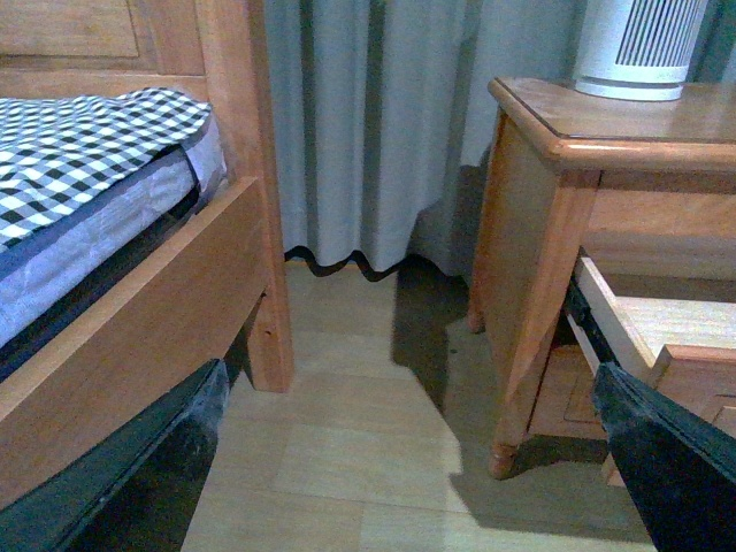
Which way is the nightstand at (576, 150), left or right of the gripper jaws?
right
Range to the nightstand at (576, 150) in cm? Number only.
38.9
